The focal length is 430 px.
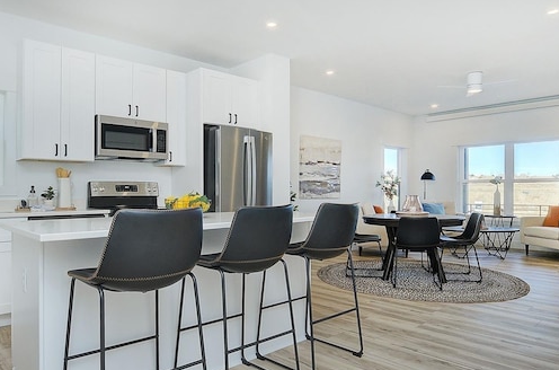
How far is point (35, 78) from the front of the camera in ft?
12.2

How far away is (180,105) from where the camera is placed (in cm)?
476

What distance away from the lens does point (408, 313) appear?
3705 millimetres

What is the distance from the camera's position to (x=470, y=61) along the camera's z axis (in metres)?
5.45

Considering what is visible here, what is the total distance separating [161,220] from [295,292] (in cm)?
156

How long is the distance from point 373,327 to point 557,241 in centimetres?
479

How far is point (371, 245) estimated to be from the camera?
789 cm

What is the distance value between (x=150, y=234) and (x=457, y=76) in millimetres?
5673

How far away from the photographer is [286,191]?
5.29 metres

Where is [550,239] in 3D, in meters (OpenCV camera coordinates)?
(4.18, 0.85, 6.72)

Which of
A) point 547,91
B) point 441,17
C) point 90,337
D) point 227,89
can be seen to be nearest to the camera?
point 90,337

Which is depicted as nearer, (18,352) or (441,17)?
(18,352)

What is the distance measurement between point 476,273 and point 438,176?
3.76m

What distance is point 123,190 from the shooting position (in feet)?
14.8

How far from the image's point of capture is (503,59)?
17.6 ft

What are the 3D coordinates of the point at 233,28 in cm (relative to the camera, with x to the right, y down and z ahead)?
(-46, -155, 429)

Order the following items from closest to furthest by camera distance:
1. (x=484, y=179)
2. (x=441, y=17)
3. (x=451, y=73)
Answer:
(x=441, y=17) → (x=451, y=73) → (x=484, y=179)

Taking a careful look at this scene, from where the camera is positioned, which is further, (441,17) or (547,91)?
(547,91)

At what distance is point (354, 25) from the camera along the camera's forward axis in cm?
425

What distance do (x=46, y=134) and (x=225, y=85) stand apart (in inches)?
76.2

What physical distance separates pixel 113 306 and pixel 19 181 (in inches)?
99.9

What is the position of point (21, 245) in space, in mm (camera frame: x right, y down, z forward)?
(-1253, 293, 2034)

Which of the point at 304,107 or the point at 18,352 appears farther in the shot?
the point at 304,107
